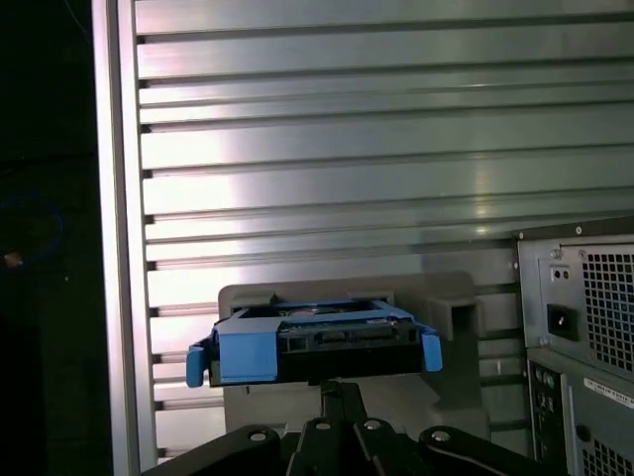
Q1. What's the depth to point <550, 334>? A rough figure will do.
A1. Depth: 32 cm.

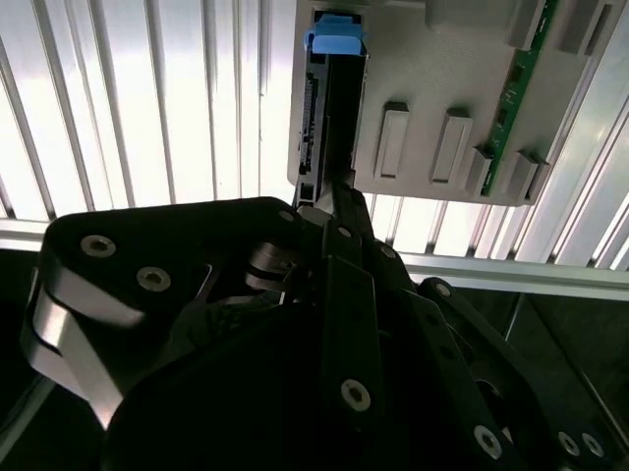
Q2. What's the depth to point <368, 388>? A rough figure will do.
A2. Depth: 7 cm.

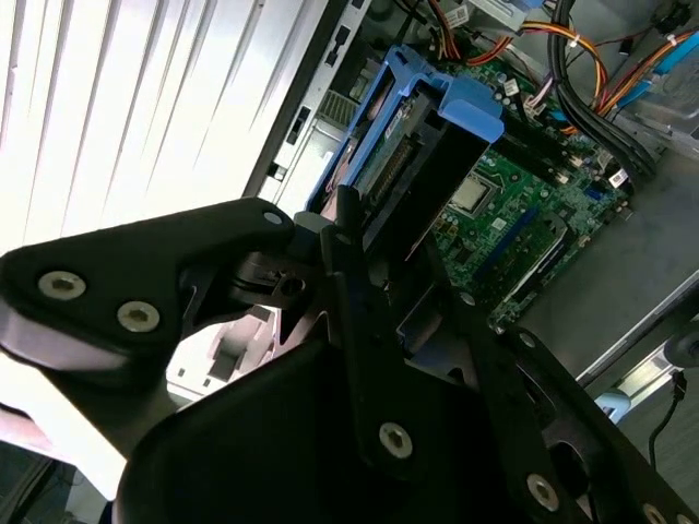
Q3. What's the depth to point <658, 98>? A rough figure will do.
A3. Depth: 34 cm.

